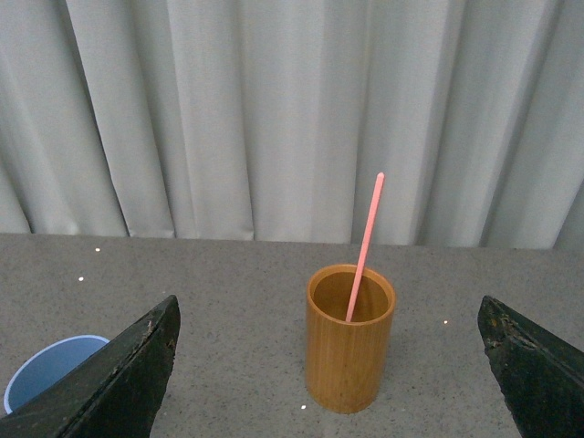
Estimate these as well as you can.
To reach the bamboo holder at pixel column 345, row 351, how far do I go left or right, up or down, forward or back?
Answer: right 38 mm / down 187 mm / forward 143 mm
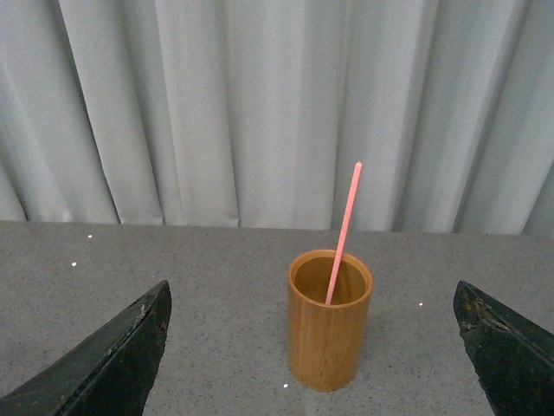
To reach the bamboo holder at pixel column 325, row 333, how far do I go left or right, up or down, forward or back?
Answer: right 36 mm / down 186 mm / forward 143 mm
